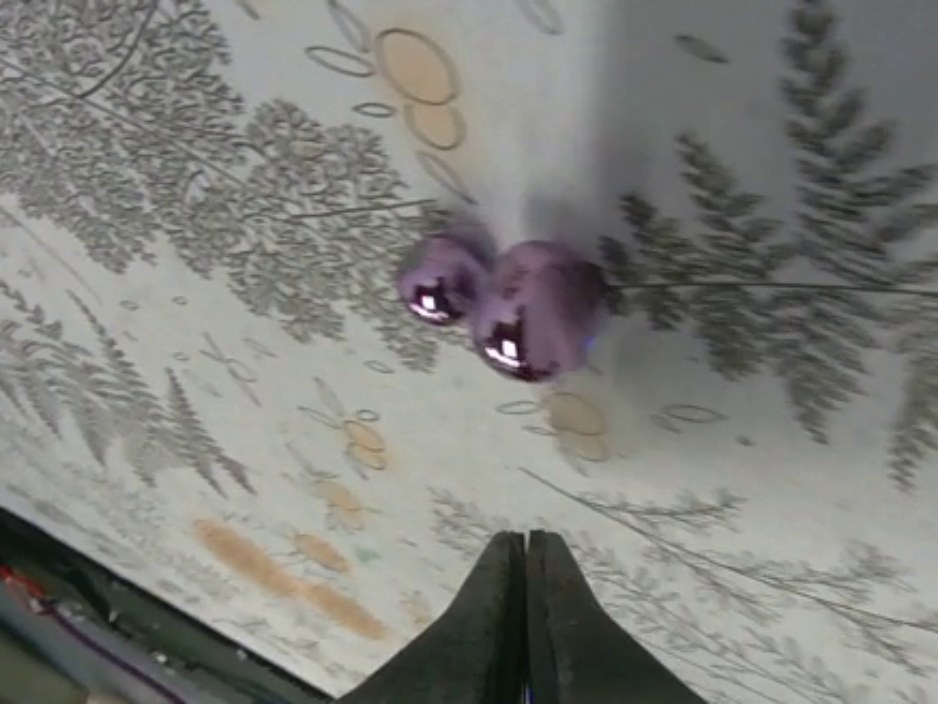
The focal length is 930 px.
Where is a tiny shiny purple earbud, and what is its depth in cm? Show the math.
Location: (441, 284)
Edge pixels: (417, 317), (469, 248)
Size in pixels = √((469 - 417)² + (317 - 248)²) = 86 px
Actual size ≈ 1.3 cm
Depth = focal length × actual size / size in pixels = 930 × 1.3 / 86 = 14.1 cm
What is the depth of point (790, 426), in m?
0.127
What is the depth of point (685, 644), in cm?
19.3
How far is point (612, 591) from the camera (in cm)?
19.1
